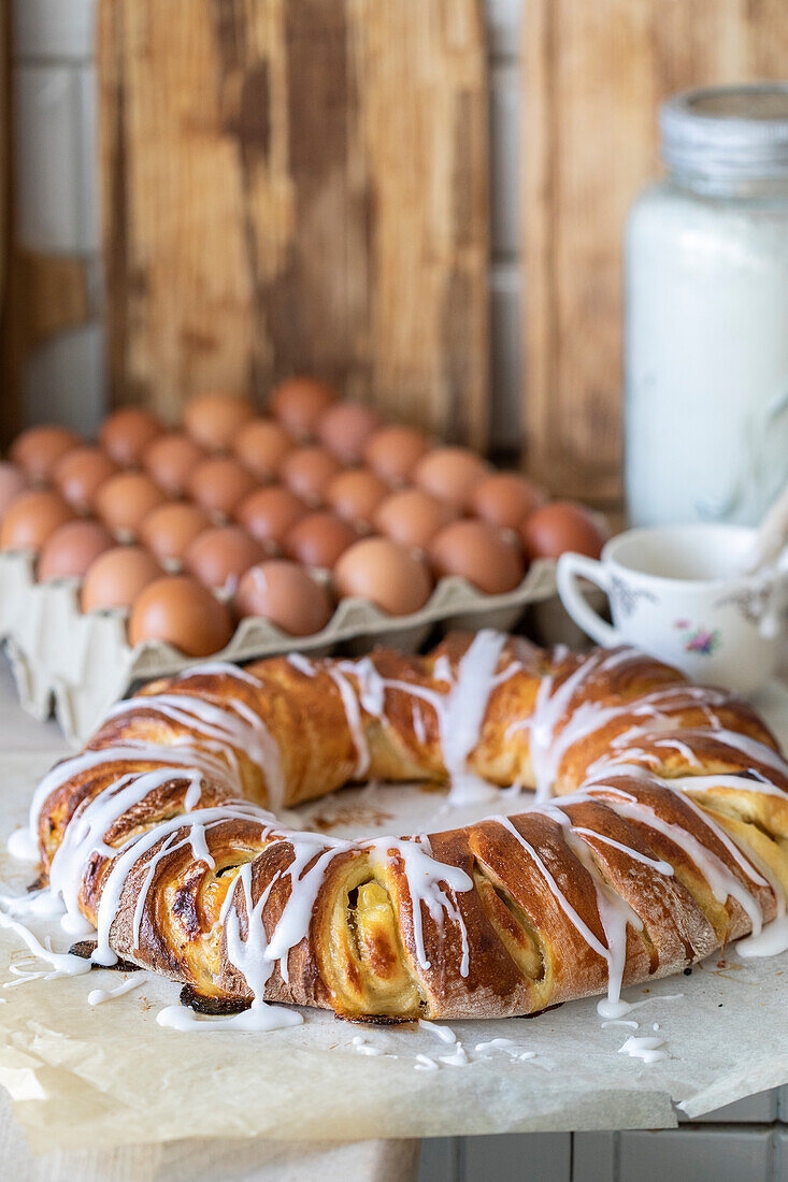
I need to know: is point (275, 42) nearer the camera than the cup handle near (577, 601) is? No
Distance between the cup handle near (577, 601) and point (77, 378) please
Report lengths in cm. 37.6 centimetres
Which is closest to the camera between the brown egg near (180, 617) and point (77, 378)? The brown egg near (180, 617)
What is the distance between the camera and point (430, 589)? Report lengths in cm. 97.3 centimetres
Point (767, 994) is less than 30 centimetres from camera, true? No
